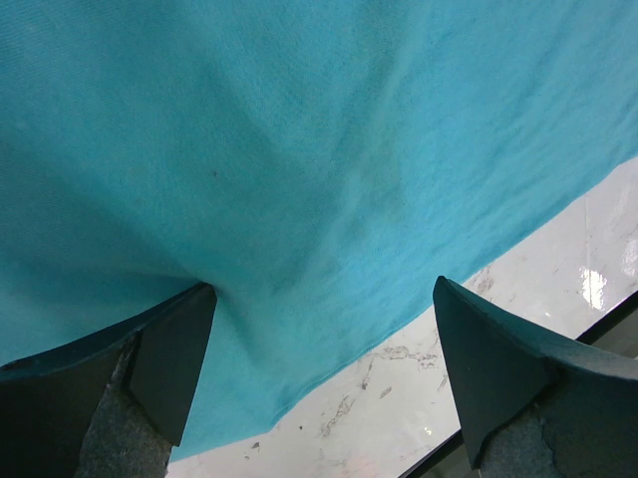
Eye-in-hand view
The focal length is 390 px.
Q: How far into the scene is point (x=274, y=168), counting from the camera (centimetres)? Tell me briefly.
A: It's 13.5cm away.
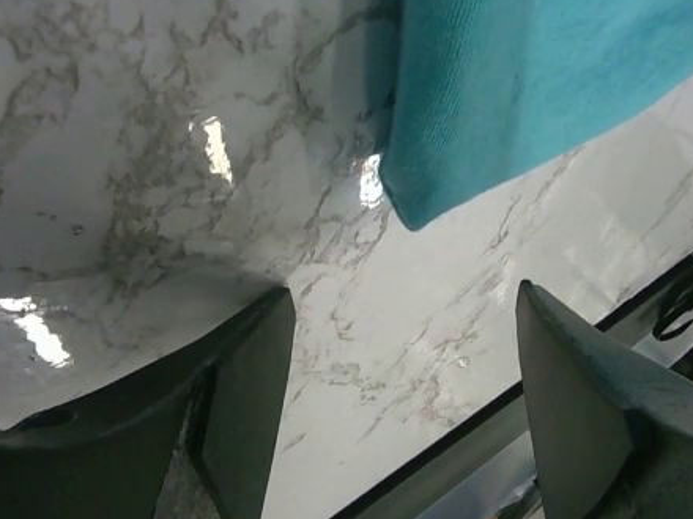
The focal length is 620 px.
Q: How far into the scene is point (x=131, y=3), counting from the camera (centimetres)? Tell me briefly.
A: It's 8.1cm away.
